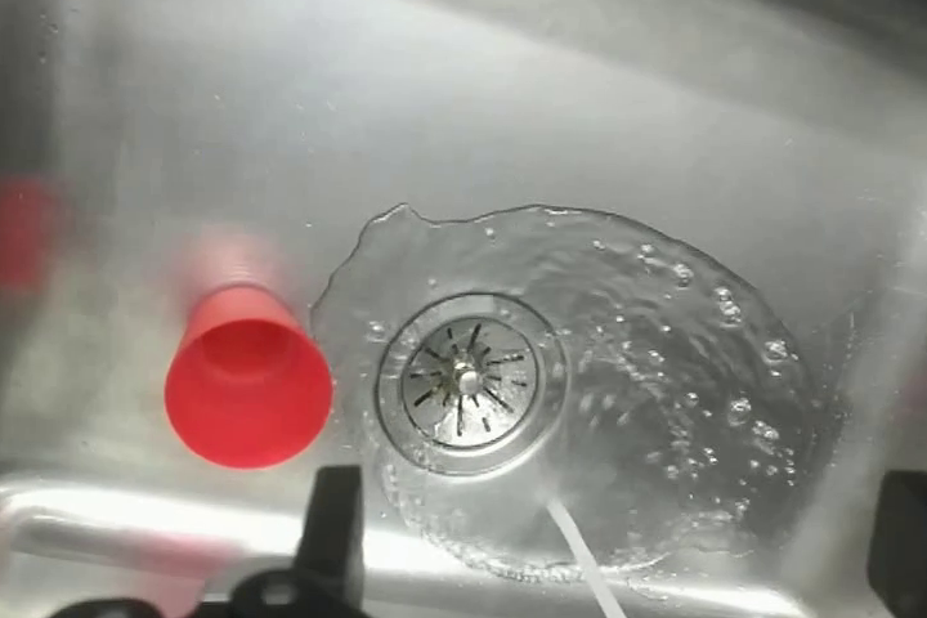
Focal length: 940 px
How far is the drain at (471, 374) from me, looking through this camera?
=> 544 millimetres
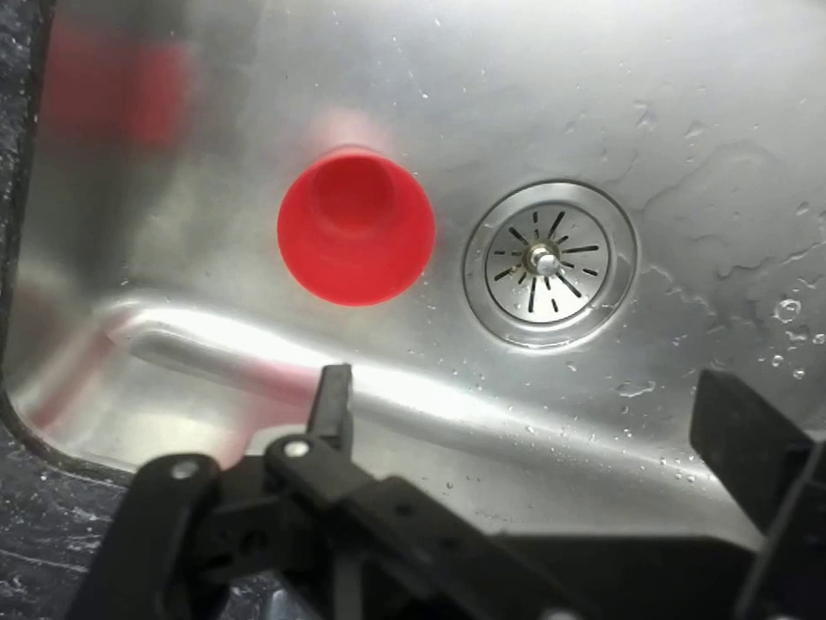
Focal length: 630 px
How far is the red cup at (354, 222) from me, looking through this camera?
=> 386 millimetres
